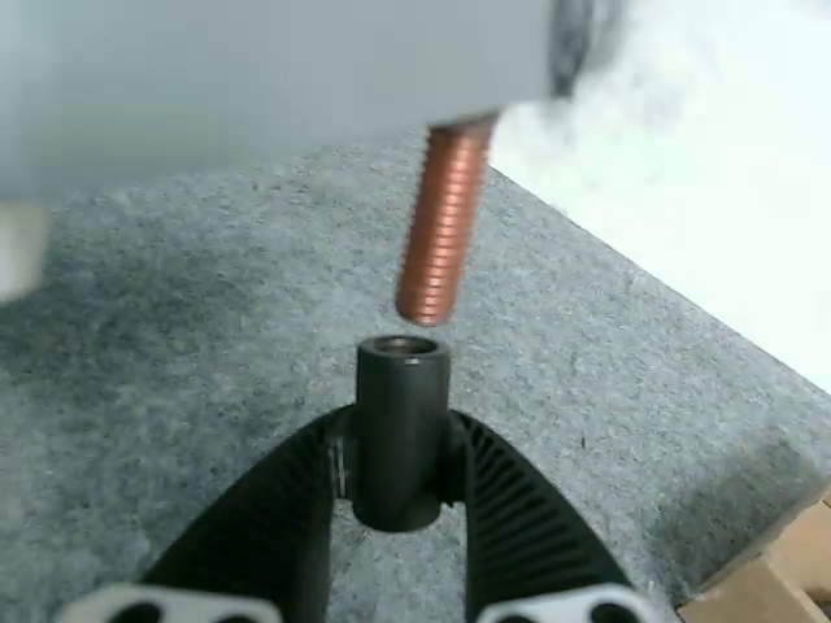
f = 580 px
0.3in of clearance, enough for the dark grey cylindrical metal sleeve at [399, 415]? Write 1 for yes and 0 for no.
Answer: 0
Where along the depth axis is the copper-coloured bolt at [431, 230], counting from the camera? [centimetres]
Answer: 7.5cm
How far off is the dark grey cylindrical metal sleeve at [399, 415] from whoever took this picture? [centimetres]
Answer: 10.8cm
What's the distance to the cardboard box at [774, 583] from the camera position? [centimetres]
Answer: 20.3cm
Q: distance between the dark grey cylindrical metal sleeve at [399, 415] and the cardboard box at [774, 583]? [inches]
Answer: 6.9in
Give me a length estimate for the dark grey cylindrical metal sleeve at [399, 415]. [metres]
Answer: 0.037m
